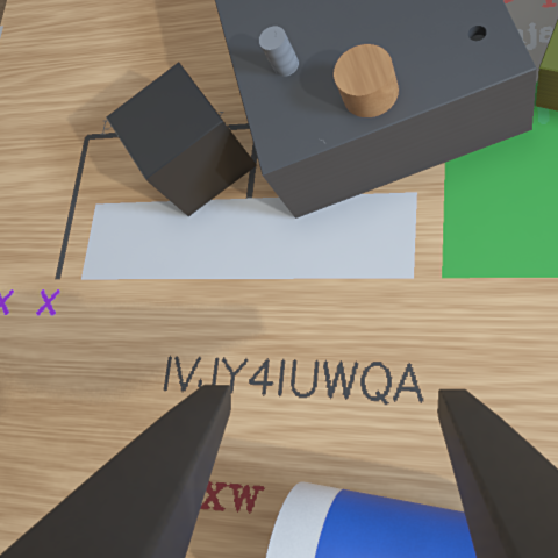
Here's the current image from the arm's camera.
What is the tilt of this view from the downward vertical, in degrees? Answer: 26
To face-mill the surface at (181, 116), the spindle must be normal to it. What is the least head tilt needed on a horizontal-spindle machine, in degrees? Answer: 90
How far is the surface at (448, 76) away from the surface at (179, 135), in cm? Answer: 11
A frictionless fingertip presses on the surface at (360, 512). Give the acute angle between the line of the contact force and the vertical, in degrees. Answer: 53
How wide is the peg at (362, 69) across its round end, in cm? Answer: 2
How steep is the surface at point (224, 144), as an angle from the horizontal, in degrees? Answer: 90
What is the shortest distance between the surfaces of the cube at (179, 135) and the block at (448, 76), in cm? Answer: 1
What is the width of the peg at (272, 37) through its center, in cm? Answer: 1
